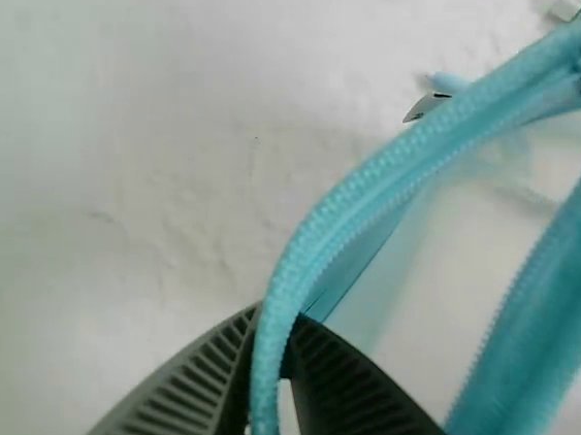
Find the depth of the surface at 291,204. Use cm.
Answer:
~29 cm.
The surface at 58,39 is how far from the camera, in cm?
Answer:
~31 cm.
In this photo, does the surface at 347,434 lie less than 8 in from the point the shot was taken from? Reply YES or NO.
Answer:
YES.
